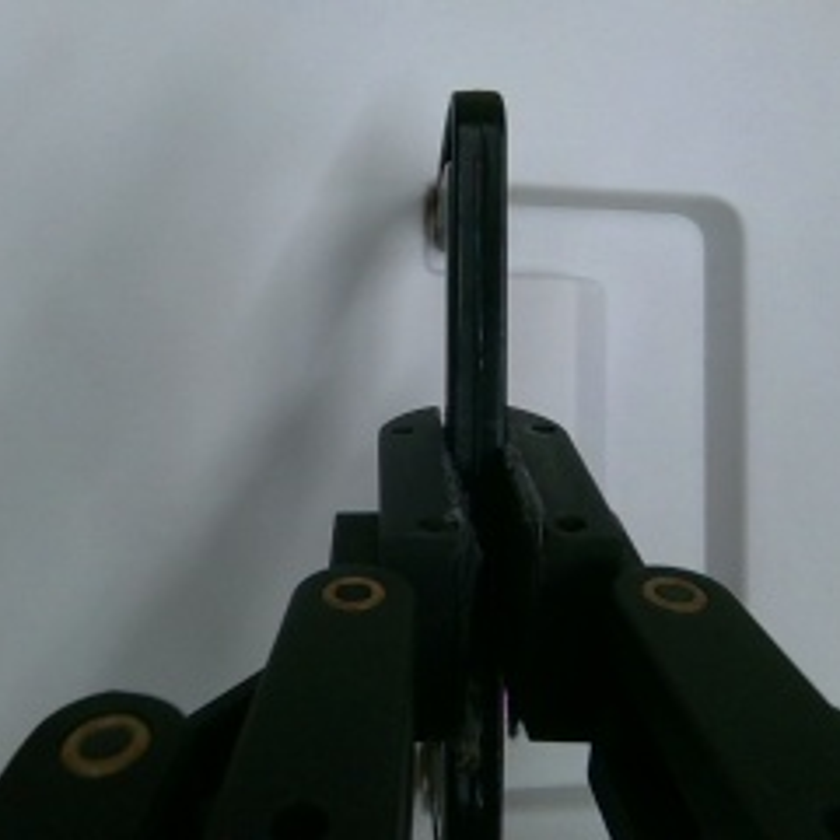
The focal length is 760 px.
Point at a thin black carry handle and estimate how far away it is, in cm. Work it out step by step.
Pixel: (474, 152)
Opposite edges: (472, 92), (472, 484)
Span in the image = 484 - 92 = 392 px
Physical span: about 4.9 cm
Depth = focal length * physical span / span in the image = 760 * 4.9 / 392 = 9.5 cm
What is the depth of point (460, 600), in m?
0.080
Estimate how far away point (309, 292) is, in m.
0.128
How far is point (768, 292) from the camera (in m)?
0.149
